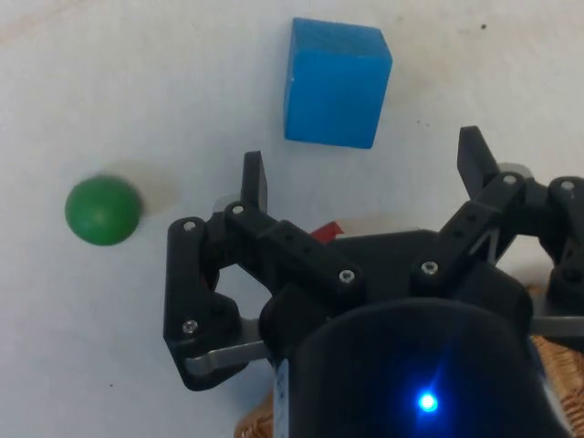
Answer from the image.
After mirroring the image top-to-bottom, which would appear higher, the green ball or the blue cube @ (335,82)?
The green ball.

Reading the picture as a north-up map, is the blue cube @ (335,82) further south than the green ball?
No.

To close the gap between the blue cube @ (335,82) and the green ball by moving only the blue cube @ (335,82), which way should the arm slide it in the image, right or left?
Left.

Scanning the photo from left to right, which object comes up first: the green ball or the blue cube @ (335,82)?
The green ball.

